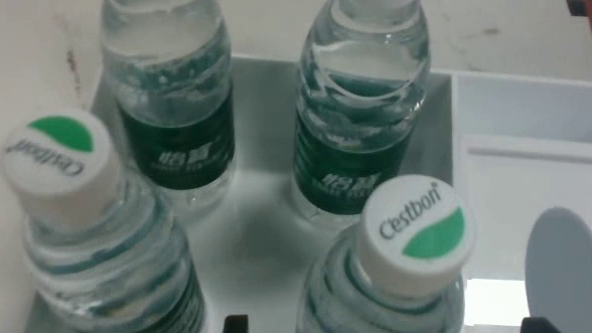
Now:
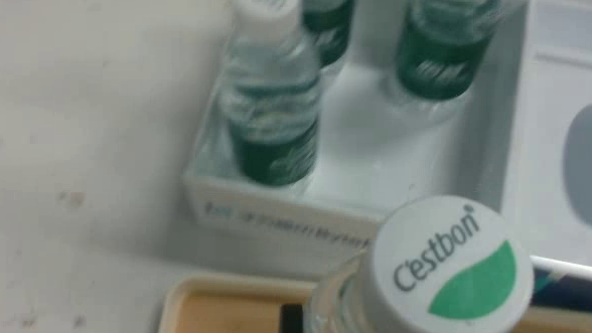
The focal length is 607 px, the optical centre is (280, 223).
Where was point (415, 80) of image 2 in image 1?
[322, 193]
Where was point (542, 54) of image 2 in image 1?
[475, 149]
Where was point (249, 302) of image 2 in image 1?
out of view
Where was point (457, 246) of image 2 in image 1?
moved
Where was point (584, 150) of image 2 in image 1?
[555, 275]
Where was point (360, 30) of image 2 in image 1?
[248, 127]
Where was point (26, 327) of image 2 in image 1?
out of view
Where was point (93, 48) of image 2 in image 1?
out of view
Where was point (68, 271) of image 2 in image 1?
out of view
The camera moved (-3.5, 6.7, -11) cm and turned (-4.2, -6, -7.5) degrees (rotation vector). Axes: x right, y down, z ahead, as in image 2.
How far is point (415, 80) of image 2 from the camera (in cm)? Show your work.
Match in image 1: (322, 193)
Lens distortion: small
Without the rotation = (322, 193) rotated by (4.2, 6, 7.5) degrees = (393, 158)
Shift in y = 158 - 80 = 78 px
Pixels from centre = 158 - 223 = -65 px
Depth = (focal length * move down - pixels from centre * move ahead) / shift = (607 * 6.7 - (-65) * (-11)) / 78 = (4066.9 - 715) / 78 = 3351.9 / 78 = 43.0 cm
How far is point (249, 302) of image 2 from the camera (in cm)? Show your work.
Match in image 1: out of view, so can't triangulate
Depth: about 42.3 cm
